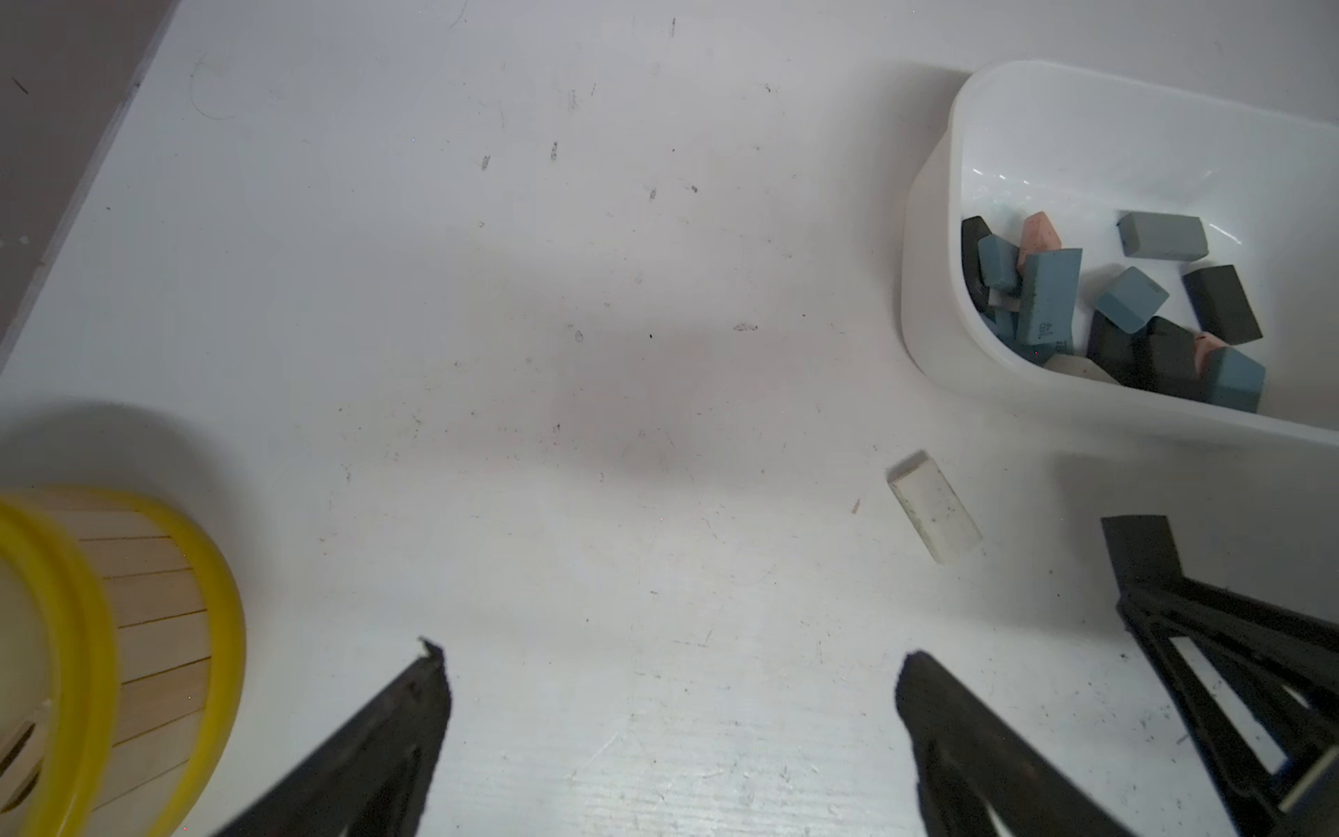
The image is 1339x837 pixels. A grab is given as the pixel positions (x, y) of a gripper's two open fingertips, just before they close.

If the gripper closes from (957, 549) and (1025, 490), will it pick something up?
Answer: No

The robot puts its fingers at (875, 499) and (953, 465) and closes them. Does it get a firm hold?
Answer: No

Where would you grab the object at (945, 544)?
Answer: [[865, 455], [1001, 566]]

